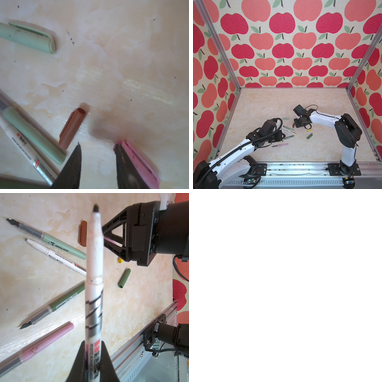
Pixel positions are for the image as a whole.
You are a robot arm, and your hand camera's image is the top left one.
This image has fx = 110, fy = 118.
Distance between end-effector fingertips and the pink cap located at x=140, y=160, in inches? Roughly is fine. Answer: 2 in from the fingertips.
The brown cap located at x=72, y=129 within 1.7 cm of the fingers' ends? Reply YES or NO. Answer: NO.
